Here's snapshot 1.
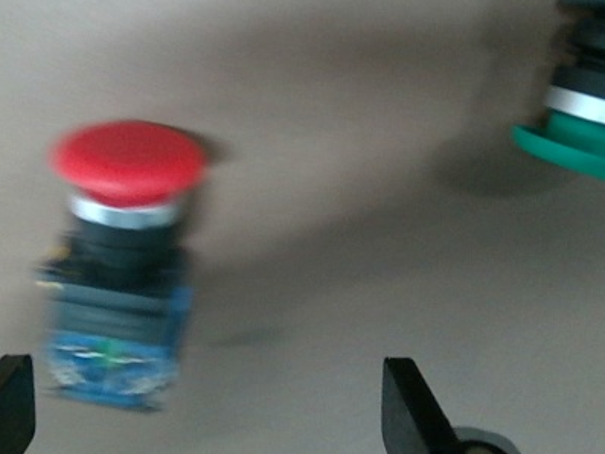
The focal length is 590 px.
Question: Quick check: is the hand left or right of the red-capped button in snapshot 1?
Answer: right

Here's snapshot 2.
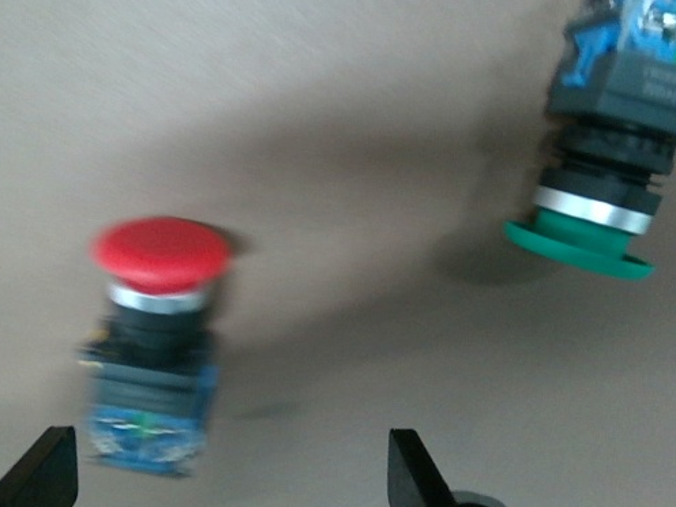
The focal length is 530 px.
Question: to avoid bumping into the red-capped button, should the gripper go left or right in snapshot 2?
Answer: right

